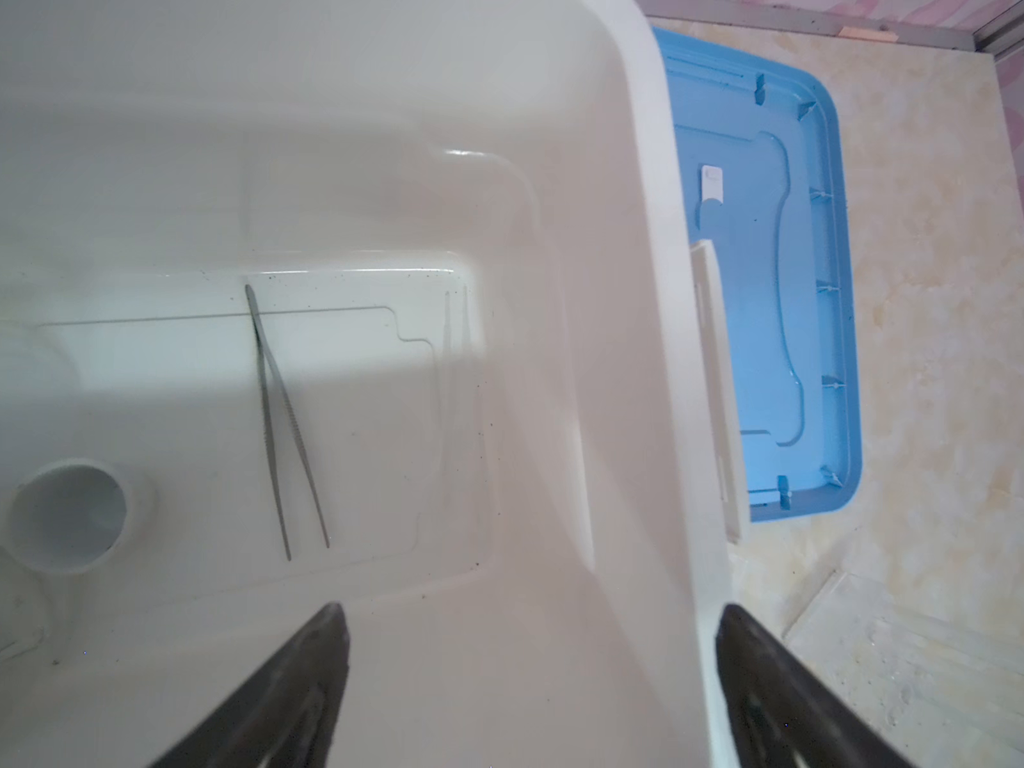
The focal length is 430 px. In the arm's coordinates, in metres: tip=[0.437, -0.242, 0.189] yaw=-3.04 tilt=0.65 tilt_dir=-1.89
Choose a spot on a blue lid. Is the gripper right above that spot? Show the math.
Blue lid: pixel (756, 121)
Going straight down, the gripper lands at: (438, 508)
Gap right in the image ~ 0.247 m
Gap up in the image ~ 0.277 m
Image right, in the arm's axes = (cos(yaw), sin(yaw)) = (cos(-3.04), sin(-3.04)) = (-0.995, -0.101)
Image up, in the arm's axes = (-sin(yaw), cos(yaw)) = (0.101, -0.995)
Move = gap right * image right + gap up * image up = 0.247 * (-0.995, -0.101) + 0.277 * (0.101, -0.995) = (-0.218, -0.301) m
Target = tip + move = (0.437, -0.242) + (-0.218, -0.301) = (0.219, -0.543) m
Distance to move = sqrt((-0.218)**2 + (-0.301)**2) = 0.372 m
Lined up (within 0.02 m)? 0.372 >= 0.02, so no
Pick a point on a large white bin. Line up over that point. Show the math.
Large white bin: pixel (448, 337)
Going straight down, the gripper lands at: (438, 508)
Gap right in the image ~ 0.004 m
Gap up in the image ~ 0.097 m
Image right, in the arm's axes = (cos(yaw), sin(yaw)) = (cos(-3.04), sin(-3.04)) = (-0.995, -0.101)
Image up, in the arm's axes = (-sin(yaw), cos(yaw)) = (0.101, -0.995)
Move = gap right * image right + gap up * image up = 0.004 * (-0.995, -0.101) + 0.097 * (0.101, -0.995) = (0.006, -0.097) m
Target = tip + move = (0.437, -0.242) + (0.006, -0.097) = (0.443, -0.339) m
Distance to move = sqrt(0.006**2 + (-0.097)**2) = 0.097 m
Lined up before moving (within 0.02 m)? 0.097 >= 0.02, so no
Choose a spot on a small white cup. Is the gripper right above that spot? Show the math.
Small white cup: pixel (81, 505)
Going straight down, the gripper lands at: (438, 508)
Gap right in the image ~ -0.166 m
Gap up in the image ~ 0.011 m
Image right, in the arm's axes = (cos(yaw), sin(yaw)) = (cos(-3.04), sin(-3.04)) = (-0.995, -0.101)
Image up, in the arm's axes = (-sin(yaw), cos(yaw)) = (0.101, -0.995)
Move = gap right * image right + gap up * image up = -0.166 * (-0.995, -0.101) + 0.011 * (0.101, -0.995) = (0.166, 0.006) m
Target = tip + move = (0.437, -0.242) + (0.166, 0.006) = (0.603, -0.236) m
Distance to move = sqrt(0.166**2 + 0.006**2) = 0.166 m
Lined up (within 0.02 m)? 0.166 >= 0.02, so no
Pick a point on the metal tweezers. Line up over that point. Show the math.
Metal tweezers: pixel (260, 334)
Going straight down, the gripper lands at: (438, 508)
Gap right in the image ~ -0.098 m
Gap up in the image ~ 0.092 m
Image right, in the arm's axes = (cos(yaw), sin(yaw)) = (cos(-3.04), sin(-3.04)) = (-0.995, -0.101)
Image up, in the arm's axes = (-sin(yaw), cos(yaw)) = (0.101, -0.995)
Move = gap right * image right + gap up * image up = -0.098 * (-0.995, -0.101) + 0.092 * (0.101, -0.995) = (0.107, -0.082) m
Target = tip + move = (0.437, -0.242) + (0.107, -0.082) = (0.544, -0.324) m
Distance to move = sqrt(0.107**2 + (-0.082)**2) = 0.135 m
Lined up before moving (within 0.02 m)? 0.135 >= 0.02, so no
